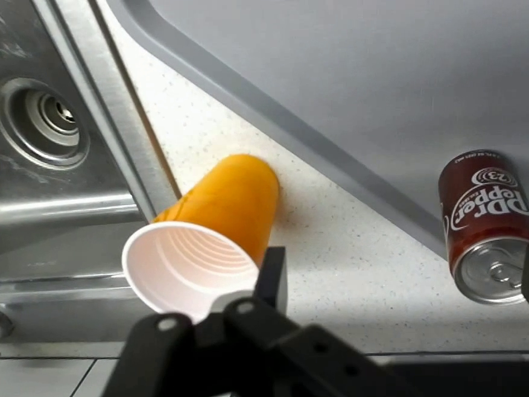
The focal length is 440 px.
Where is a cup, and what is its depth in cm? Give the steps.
Location: (193, 255)
Endpoints: (145, 302), (278, 191)
Span in the image = √((278 − 145)² + (302 − 191)²) = 173 px
True span ≈ 12.6 cm
Distance = focal length × true span / span in the image = 440 × 12.6 / 173 = 32.0 cm
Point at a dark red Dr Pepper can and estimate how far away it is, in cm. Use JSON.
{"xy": [488, 219], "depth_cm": 25.5}
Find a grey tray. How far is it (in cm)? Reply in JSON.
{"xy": [386, 85], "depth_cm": 30.6}
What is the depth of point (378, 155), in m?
0.34
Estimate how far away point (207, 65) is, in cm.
30.9
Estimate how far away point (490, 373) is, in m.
0.09
